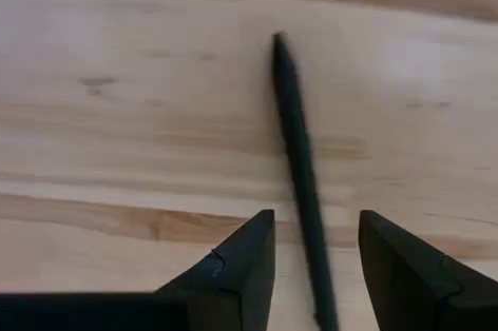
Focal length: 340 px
1. What vertical offset, in the gripper frame, lies between the black pen seen at 301,181 and the gripper's approach axis in centimeters?
up by 0.2 cm
2. how far away is the black pen seen at 301,181 from the camera in this shot
A: 6.0 cm
B: 14.2 cm
C: 3.9 cm
D: 9.2 cm
B
3. Quick one: lateral offset from the jaws to the black pen seen at 301,181 in centimeters?
left by 0.6 cm
